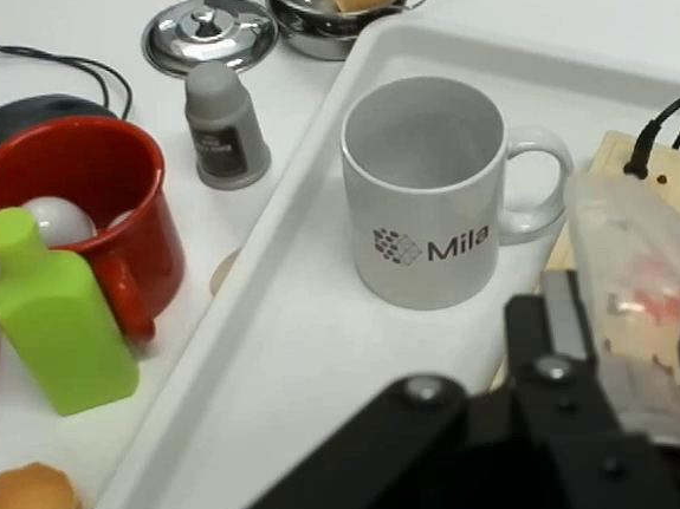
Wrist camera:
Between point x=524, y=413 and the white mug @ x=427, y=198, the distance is 28.6 cm.
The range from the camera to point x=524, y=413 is 11.3 cm.
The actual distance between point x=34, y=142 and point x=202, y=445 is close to 17.8 cm.
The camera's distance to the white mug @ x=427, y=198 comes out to 39.4 cm.
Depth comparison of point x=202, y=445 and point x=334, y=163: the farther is point x=334, y=163.
